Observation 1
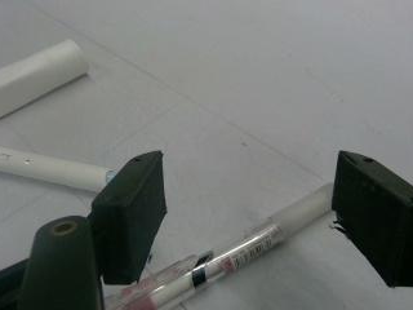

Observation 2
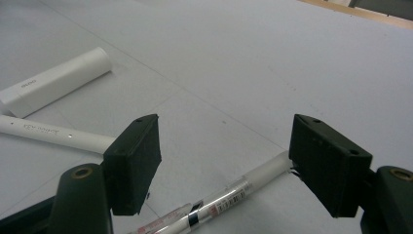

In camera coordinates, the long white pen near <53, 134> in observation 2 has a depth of 0.15 m.
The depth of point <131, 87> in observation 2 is 0.20 m.
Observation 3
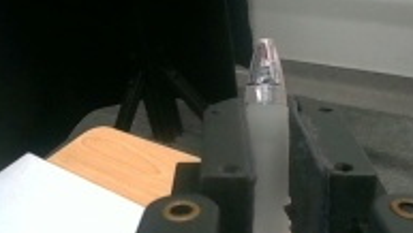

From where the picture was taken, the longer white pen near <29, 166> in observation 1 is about 0.14 m away.
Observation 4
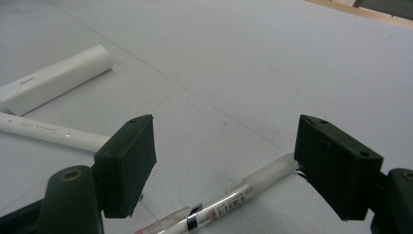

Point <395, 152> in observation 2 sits 0.16 m from the camera.
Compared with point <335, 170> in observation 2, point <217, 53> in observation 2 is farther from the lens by 0.18 m.
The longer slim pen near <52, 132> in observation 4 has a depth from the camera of 0.15 m.
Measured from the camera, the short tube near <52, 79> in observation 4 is 0.17 m away.
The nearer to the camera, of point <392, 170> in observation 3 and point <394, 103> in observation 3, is point <392, 170> in observation 3.
